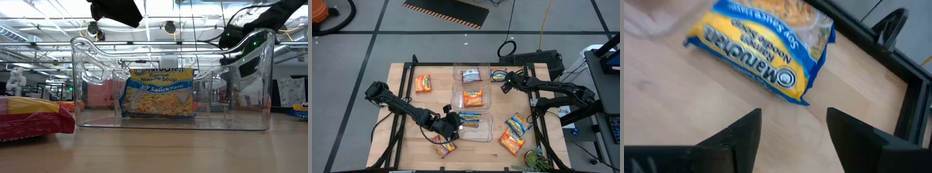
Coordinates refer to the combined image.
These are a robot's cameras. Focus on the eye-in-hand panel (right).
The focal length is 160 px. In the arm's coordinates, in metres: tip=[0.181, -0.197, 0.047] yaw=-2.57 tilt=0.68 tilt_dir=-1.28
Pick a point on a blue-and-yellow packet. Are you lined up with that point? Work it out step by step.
Blue-and-yellow packet: pixel (763, 52)
Going straight down, the gripper lands at: (776, 120)
Error right in the picture ≈ -0.019 m
Error up in the picture ≈ 0.059 m
Picture right, in the arm's axes = (cos(yaw), sin(yaw)) = (cos(-2.57), sin(-2.57)) = (-0.841, -0.541)
Picture up, in the arm's axes = (-sin(yaw), cos(yaw)) = (0.541, -0.841)
Move = error right × picture right + error up × picture up = -0.019 × (-0.841, -0.541) + 0.059 × (0.541, -0.841) = (0.048, -0.039) m
New position = tip + move = (0.181, -0.197) + (0.048, -0.039) = (0.229, -0.236) m
Length of the move = √(0.048² + (-0.039)²) = 0.062 m
Lined up (within 0.02 m)? 0.062 ≥ 0.02, so no
